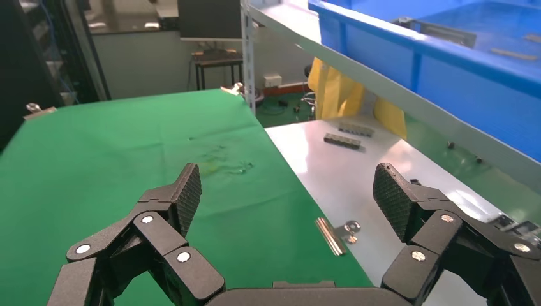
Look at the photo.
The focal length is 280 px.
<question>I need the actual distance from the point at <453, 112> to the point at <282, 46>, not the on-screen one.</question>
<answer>236.3 centimeters.</answer>
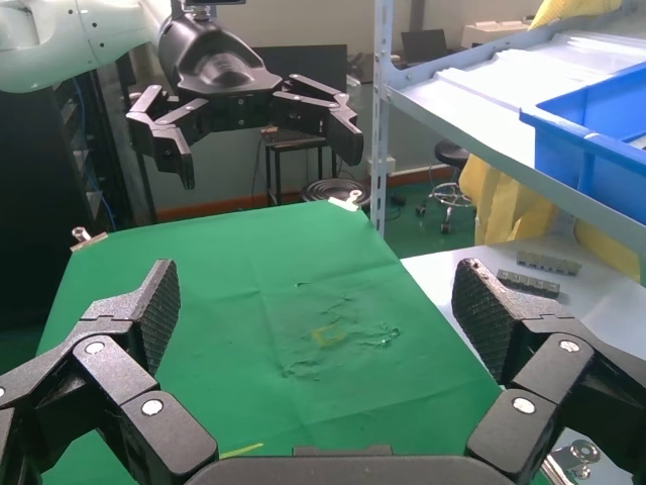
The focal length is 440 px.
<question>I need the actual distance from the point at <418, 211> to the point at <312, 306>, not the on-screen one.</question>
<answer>187.9 centimeters.</answer>
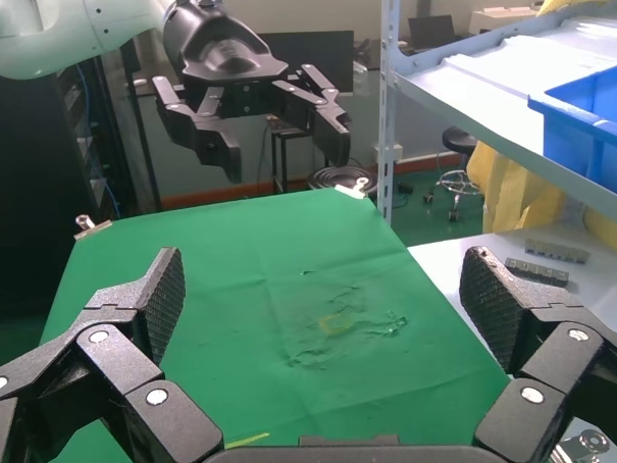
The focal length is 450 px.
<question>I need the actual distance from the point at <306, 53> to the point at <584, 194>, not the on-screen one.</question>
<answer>173.2 centimeters.</answer>
